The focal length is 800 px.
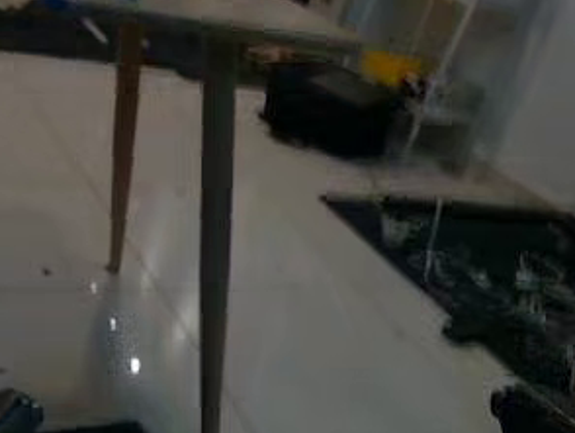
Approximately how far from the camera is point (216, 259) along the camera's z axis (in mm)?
1172

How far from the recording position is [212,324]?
1202mm

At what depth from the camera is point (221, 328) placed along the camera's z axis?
3.966 feet

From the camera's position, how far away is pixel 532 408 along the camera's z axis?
0.108 m

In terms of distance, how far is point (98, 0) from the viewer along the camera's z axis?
90.3 cm

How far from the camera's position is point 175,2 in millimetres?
980
